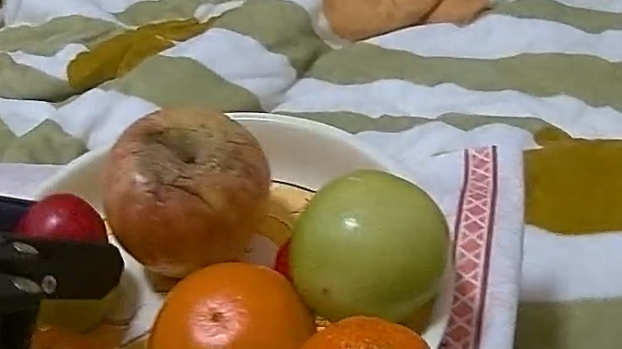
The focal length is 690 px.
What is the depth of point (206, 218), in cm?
25.6
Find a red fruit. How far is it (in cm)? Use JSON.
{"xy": [63, 219], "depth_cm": 20.3}
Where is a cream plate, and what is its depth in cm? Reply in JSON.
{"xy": [312, 145], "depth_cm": 31.9}
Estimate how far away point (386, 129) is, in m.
0.654
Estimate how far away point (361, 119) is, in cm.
69.1
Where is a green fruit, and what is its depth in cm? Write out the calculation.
Location: (369, 250)
Edge pixels: (290, 237), (451, 257)
Span in the image = √((451 - 290)² + (257 - 237)²) = 162 px
Actual span ≈ 5.5 cm
Distance = focal length · actual span / span in the image = 690 · 5.5 / 162 = 23.4 cm
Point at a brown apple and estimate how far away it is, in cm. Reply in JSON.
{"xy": [186, 190], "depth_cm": 25.4}
